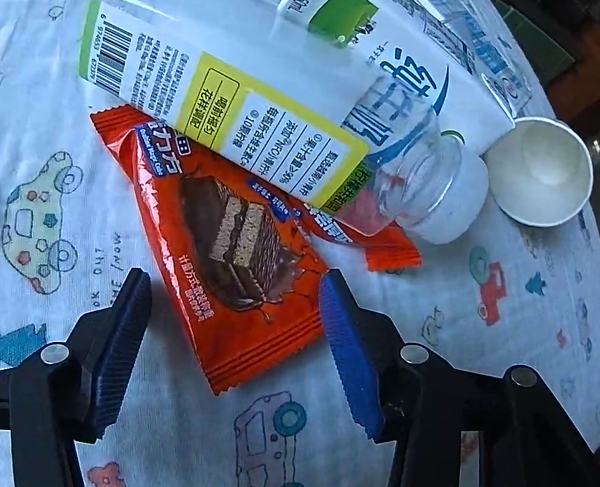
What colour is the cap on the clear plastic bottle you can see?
White
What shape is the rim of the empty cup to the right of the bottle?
The rim of the cup is round.
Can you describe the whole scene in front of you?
My two gripper fingers are open over a table covered with a pale cloth printed with cartoon vehicles. Between and beyond them is a snack in a shiny wrapper, with a clear labelled bottle lying across its top end and another wrapper partly hidden under the bottle. A carton and an empty cup are further back.
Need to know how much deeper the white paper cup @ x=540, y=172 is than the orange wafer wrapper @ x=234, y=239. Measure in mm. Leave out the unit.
80
